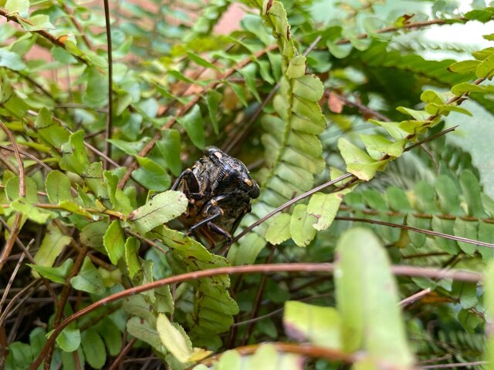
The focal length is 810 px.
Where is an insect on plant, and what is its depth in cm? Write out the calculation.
Pixel: (216, 195)
Edges: (211, 246), (221, 150)
Size in pixels = √((221 - 211)² + (246 - 150)²) = 97 px
Real size ≈ 2.7 cm
Distance from the camera = focal length × real size / size in pixels = 810 × 2.7 / 97 = 22.5 cm
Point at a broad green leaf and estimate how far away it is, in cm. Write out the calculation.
Pixel: (370, 300)
Edges: (351, 229), (388, 364)
Size in pixels = √((388 - 351)² + (364 - 229)²) = 140 px
Real size ≈ 2.6 cm
Distance from the camera = focal length × real size / size in pixels = 810 × 2.6 / 140 = 15.0 cm
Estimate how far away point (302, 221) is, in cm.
22.4
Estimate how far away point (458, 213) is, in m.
0.246
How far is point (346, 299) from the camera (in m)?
0.146
